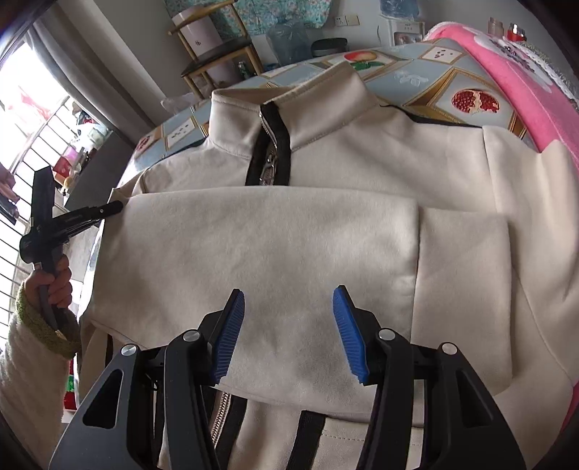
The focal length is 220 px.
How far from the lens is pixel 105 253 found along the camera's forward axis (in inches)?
8.17

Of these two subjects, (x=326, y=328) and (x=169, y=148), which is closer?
(x=326, y=328)

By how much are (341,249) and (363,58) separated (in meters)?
0.35

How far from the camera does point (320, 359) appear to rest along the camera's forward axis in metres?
0.12

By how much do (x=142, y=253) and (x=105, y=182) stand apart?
132.4 centimetres

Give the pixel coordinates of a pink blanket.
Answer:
(507, 87)

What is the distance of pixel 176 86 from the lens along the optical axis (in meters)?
1.15

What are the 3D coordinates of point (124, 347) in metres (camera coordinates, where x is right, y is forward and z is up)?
(-0.065, 0.063, -0.043)

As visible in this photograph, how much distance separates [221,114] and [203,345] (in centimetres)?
22.4

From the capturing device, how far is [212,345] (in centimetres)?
7.4

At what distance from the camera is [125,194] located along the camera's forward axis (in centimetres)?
26.4

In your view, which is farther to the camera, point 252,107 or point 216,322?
point 252,107

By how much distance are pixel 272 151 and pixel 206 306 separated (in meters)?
0.15

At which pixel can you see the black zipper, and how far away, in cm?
(269,152), 20.5 cm

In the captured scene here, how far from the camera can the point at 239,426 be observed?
0.11m

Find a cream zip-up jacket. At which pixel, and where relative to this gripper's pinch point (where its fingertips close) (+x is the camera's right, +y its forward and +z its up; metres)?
[325,172], offset (0.031, 0.046, 0.091)

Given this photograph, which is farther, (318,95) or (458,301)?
(318,95)

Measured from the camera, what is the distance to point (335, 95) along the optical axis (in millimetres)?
170

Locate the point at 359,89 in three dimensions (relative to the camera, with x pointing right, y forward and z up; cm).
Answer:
(6.7, 16.2, 13.7)

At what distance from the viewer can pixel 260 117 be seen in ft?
0.65
